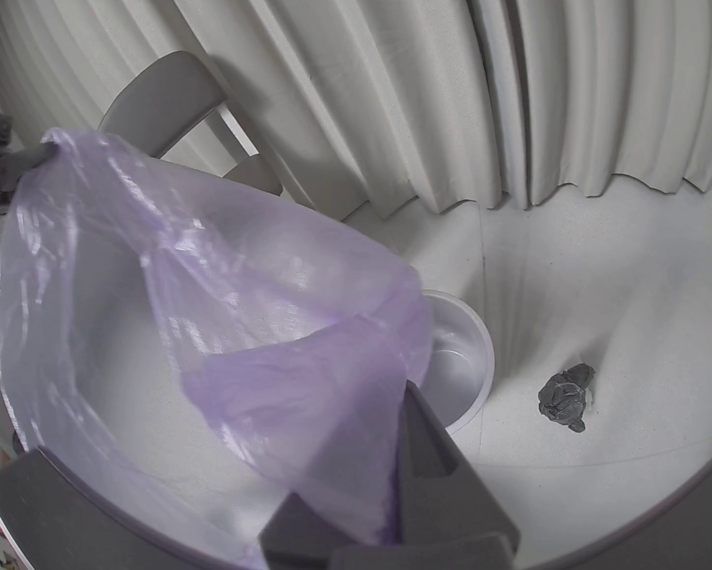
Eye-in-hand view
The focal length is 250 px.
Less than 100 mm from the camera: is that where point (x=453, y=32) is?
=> no
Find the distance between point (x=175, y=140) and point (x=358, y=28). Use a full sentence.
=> The 3D distance between point (x=175, y=140) and point (x=358, y=28) comes to 547 mm.
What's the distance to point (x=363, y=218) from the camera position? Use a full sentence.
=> Point (x=363, y=218) sits 955 mm from the camera.
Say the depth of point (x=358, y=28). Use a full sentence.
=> The estimated depth of point (x=358, y=28) from the camera is 388 mm.
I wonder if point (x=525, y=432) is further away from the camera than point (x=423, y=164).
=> no
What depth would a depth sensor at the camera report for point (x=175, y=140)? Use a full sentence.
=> From the lens, point (x=175, y=140) is about 536 mm away.
